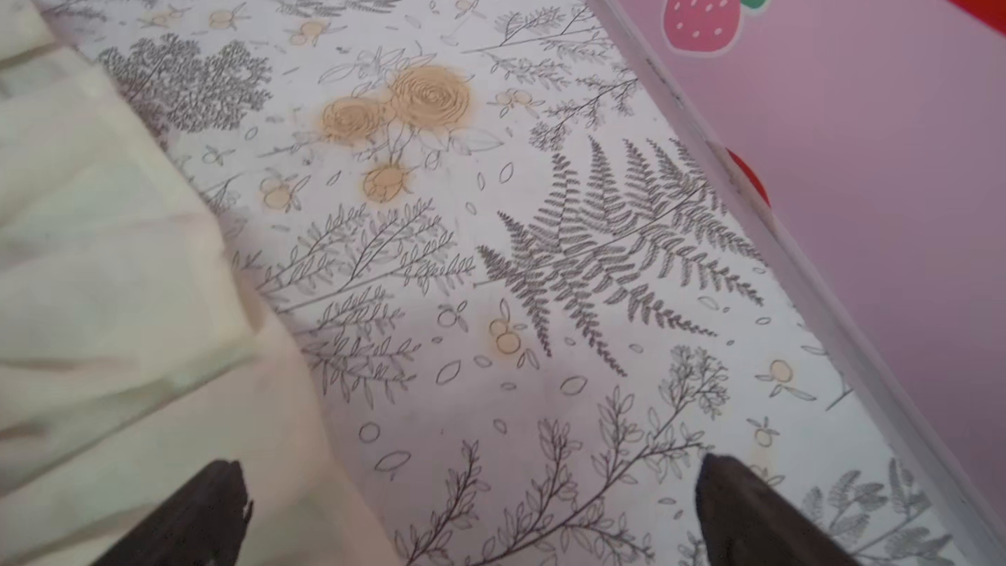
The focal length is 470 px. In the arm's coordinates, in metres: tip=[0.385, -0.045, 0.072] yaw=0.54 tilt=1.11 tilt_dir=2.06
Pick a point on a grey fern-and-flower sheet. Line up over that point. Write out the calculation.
Grey fern-and-flower sheet: at (531, 175)
Where the gripper would land: (449, 531)
Offset right in the image ≈ 0.033 m
Offset up in the image ≈ 0.135 m
Image right, in the arm's axes = (cos(yaw), sin(yaw)) = (cos(0.54), sin(0.54)) = (0.858, 0.514)
Image up, in the arm's axes = (-sin(yaw), cos(yaw)) = (-0.514, 0.858)
Move = offset right · image right + offset up · image up = 0.033 · (0.858, 0.514) + 0.135 · (-0.514, 0.858) = (-0.041, 0.133) m
New position = tip + move = (0.385, -0.045) + (-0.041, 0.133) = (0.344, 0.088) m
Distance to move = √((-0.041)² + 0.133²) = 0.139 m
Lined up before the move (within 0.02 m)? 0.139 ≥ 0.02, so no
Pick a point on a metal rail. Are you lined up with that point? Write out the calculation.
Metal rail: at (750, 232)
Where the gripper would land: (449, 531)
Offset right in the image ≈ 0.142 m
Offset up in the image ≈ 0.119 m
Image right, in the arm's axes = (cos(yaw), sin(yaw)) = (cos(0.54), sin(0.54)) = (0.858, 0.514)
Image up, in the arm's axes = (-sin(yaw), cos(yaw)) = (-0.514, 0.858)
Move = offset right · image right + offset up · image up = 0.142 · (0.858, 0.514) + 0.119 · (-0.514, 0.858) = (0.061, 0.175) m
New position = tip + move = (0.385, -0.045) + (0.061, 0.175) = (0.446, 0.130) m
Distance to move = √(0.061² + 0.175²) = 0.185 m
Lined up (within 0.02 m)? 0.185 ≥ 0.02, so no
